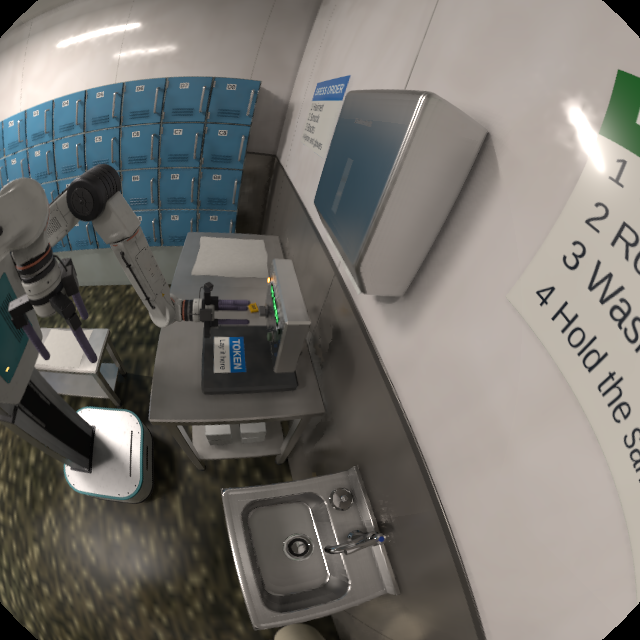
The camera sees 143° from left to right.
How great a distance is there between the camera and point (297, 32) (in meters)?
1.071

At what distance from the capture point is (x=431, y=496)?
35.4cm

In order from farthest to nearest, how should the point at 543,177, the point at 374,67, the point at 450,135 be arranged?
1. the point at 374,67
2. the point at 450,135
3. the point at 543,177

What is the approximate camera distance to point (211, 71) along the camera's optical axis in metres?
1.176

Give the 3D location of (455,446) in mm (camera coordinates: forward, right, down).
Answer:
(332, 213, 199)

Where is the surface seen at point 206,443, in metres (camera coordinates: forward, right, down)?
(1.101, -0.569, 0.619)

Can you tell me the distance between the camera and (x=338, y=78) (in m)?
0.699

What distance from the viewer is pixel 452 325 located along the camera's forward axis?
0.359 meters

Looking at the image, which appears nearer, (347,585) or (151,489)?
(347,585)

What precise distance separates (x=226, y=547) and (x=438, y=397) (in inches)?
54.24

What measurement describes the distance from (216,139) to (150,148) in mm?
487

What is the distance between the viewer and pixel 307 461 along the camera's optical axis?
1.031 meters

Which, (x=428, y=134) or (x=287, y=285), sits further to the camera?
(x=287, y=285)

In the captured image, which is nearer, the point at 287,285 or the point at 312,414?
the point at 287,285

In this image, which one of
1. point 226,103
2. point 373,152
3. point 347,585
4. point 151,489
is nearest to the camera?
point 373,152

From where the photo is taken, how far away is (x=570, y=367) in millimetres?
180

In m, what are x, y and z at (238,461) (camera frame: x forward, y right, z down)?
(1.295, -0.476, 0.827)

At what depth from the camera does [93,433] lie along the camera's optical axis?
34.39 inches

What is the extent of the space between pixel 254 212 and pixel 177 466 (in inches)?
85.22

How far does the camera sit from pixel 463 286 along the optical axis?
1.106 ft

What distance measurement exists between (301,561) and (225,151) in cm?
216.5

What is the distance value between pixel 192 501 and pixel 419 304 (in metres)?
1.476

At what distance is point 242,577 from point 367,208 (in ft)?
2.597
